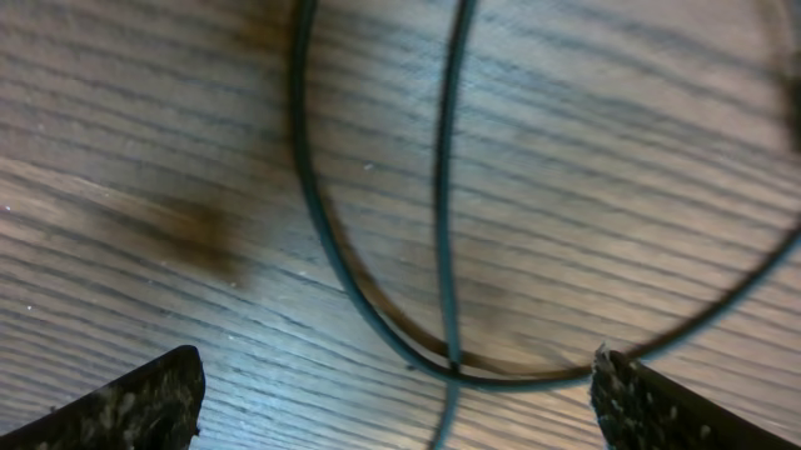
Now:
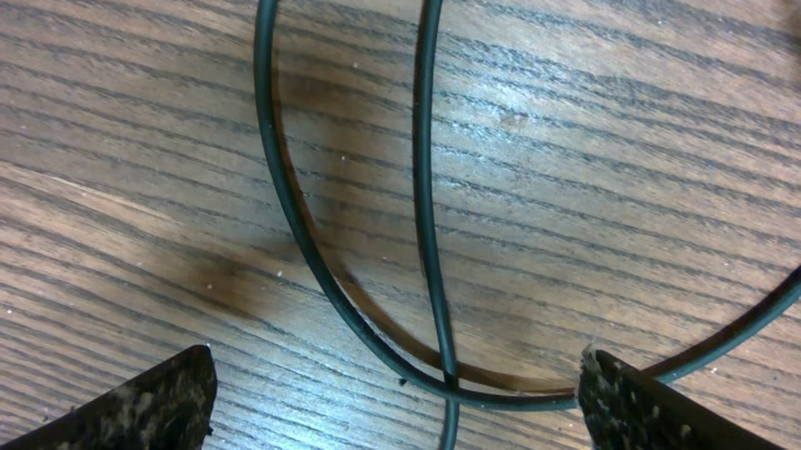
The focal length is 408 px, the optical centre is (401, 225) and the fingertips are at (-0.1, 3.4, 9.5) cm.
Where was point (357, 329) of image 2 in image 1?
[374, 325]
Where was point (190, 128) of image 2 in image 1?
[218, 133]
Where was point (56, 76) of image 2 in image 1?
[77, 76]
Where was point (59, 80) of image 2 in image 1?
[80, 80]
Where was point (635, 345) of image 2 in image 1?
[616, 334]
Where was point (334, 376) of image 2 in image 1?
[349, 364]
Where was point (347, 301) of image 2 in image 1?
[365, 300]
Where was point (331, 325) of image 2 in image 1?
[348, 320]
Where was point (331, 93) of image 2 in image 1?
[359, 104]
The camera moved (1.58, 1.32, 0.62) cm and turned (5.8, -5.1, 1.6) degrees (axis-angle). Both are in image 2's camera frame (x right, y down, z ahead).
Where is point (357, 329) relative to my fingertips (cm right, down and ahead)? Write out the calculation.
In image 1: (374, 325)
Lens distortion: small
Corrected for the turn = (374, 325) rotated by (-5.8, 5.1, -1.6) degrees = (414, 370)
Disparity in x = 414 − 357 = 57 px
Pixels from centre = 414 − 401 = 13 px
Depth = (focal length × move right − pixels from centre × move ahead) ÷ disparity = (408 × 1.58 − 13 × 0.62) ÷ 57 = (644.64 − 8.06) ÷ 57 = 636.58 ÷ 57 = 11.2 cm
Right of the camera = (x − centre x) × depth ÷ focal length = (357 − 401) × 11.2 ÷ 408 = -1.2 cm
Down from the camera = (y − centre y) × depth ÷ focal length = (329 − 225) × 11.2 ÷ 408 = 2.9 cm
From the fingertips = (right, down, depth) − fingertips = (-1.2, 2.9, 11.2) − (-0.1, 3.4, 9.5) = (-1.1, -0.5, 1.7) cm
Between the fingers? no
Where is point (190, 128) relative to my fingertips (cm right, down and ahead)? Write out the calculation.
In image 1: (218, 133)
Lens distortion: small
Corrected for the turn = (218, 133) rotated by (-5.8, 5.1, -1.6) degrees = (261, 182)
Disparity in x = 261 − 190 = 71 px
Pixels from centre = 261 − 401 = -140 px
Depth = (focal length × move right − pixels from centre × move ahead) ÷ disparity = (408 × 1.58 − (-140) × 0.62) ÷ 71 = (644.64 − (-86.8)) ÷ 71 = 731.44 ÷ 71 = 10.3 cm
Right of the camera = (x − centre x) × depth ÷ focal length = (190 − 401) × 10.3 ÷ 408 = -5.3 cm
Down from the camera = (y − centre y) × depth ÷ focal length = (128 − 225) × 10.3 ÷ 408 = -2.4 cm
From the fingertips = (right, down, depth) − fingertips = (-5.3, -2.4, 10.3) − (-0.1, 3.4, 9.5) = (-5.2, -5.8, 0.8) cm
Between the fingers? no
